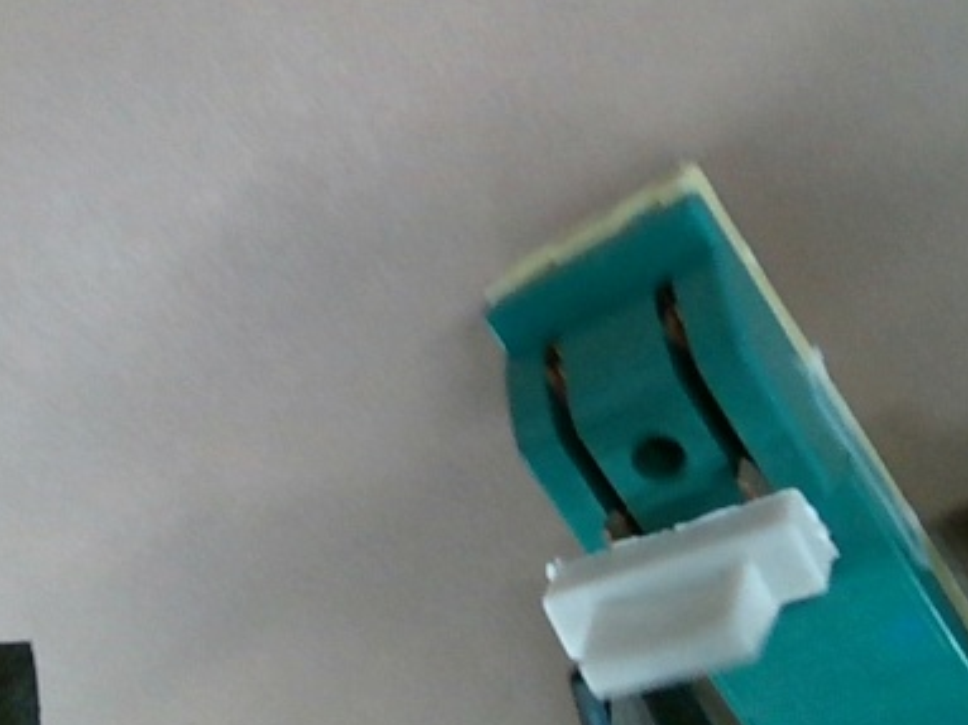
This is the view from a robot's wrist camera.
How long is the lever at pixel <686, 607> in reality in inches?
1.7
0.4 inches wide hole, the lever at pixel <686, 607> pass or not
nope
